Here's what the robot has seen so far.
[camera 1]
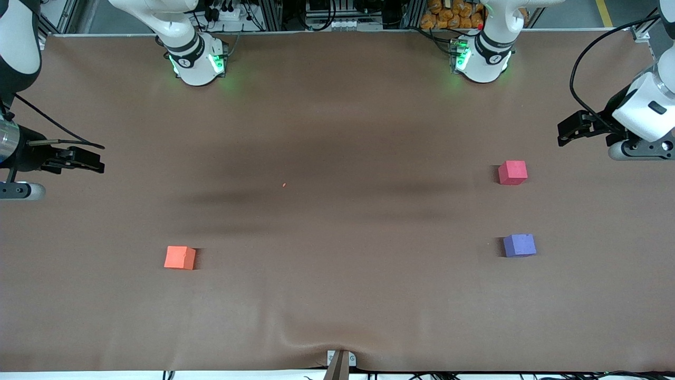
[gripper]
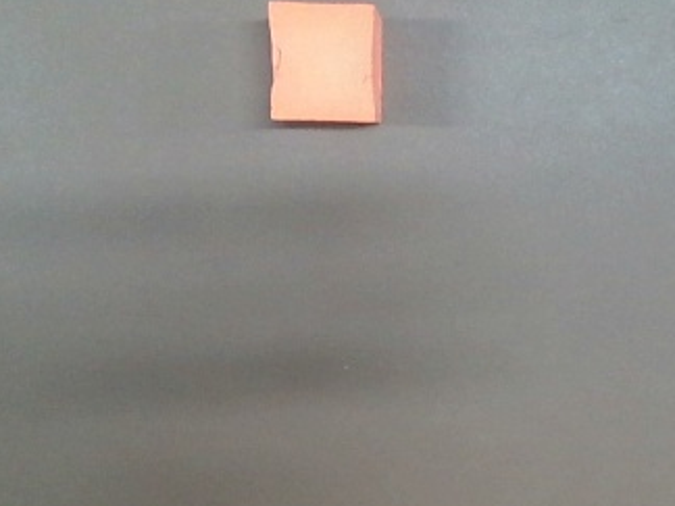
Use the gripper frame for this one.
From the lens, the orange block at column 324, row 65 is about 0.470 metres away.
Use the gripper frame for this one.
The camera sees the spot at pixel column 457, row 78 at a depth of 0.508 metres.
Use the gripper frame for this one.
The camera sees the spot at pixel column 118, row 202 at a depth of 0.549 metres.
